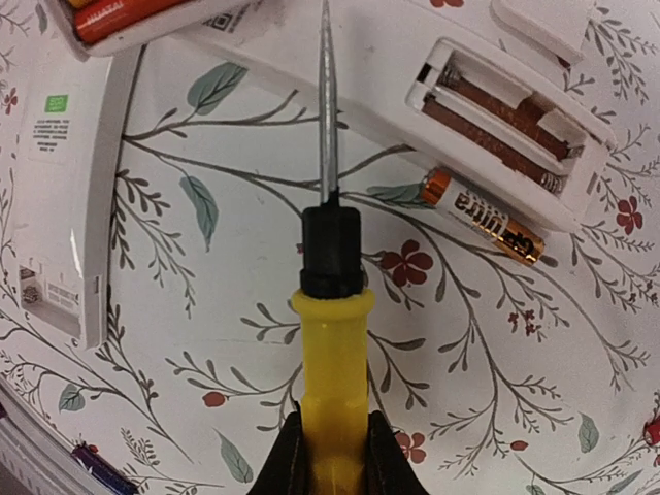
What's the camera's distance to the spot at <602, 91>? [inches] 3.6 in.
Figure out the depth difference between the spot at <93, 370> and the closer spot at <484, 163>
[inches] 2.0 in.
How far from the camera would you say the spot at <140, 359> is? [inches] 5.1 in.
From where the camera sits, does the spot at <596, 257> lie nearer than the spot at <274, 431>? Yep.
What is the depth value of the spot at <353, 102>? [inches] 3.4 in.
